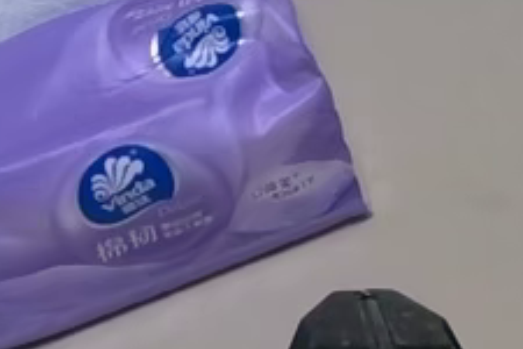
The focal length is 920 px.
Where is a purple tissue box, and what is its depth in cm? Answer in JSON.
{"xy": [135, 147], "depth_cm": 22.3}
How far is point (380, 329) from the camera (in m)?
0.10
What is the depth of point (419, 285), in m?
0.24
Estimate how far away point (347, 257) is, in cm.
25.3
